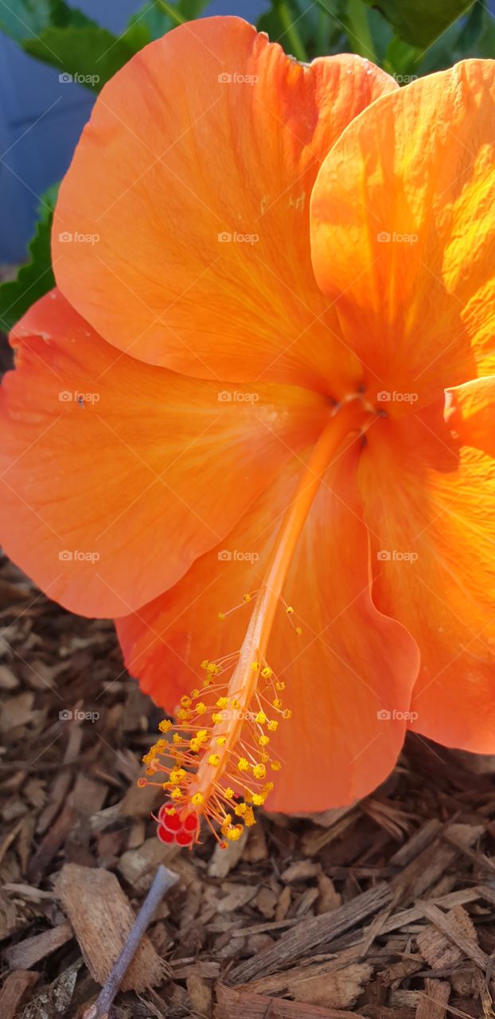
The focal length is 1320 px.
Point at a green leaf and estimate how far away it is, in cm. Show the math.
Location: (80, 53)
Endpoints: (22, 43), (126, 62)
Size in pixels = √((126 − 22)² + (62 − 43)²) = 106 px
True size ≈ 2.3 cm
Depth = focal length × true size / size in pixels = 1320 × 2.3 / 106 = 28.6 cm
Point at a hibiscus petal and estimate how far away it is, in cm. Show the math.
Location: (209, 207)
Endpoints: (193, 375), (228, 17)
Size in pixels = √((228 − 193)² + (375 − 17)²) = 360 px
True size ≈ 6.2 cm
Depth = focal length × true size / size in pixels = 1320 × 6.2 / 360 = 22.7 cm
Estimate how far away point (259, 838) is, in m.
0.270
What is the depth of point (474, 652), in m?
0.231
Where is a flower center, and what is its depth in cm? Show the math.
Location: (250, 690)
Endpoints: (182, 843), (356, 393)
Size in pixels = √((356 − 182)² + (843 − 393)²) = 482 px
True size ≈ 8.3 cm
Depth = focal length × true size / size in pixels = 1320 × 8.3 / 482 = 22.7 cm
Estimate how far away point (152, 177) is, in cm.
22.8
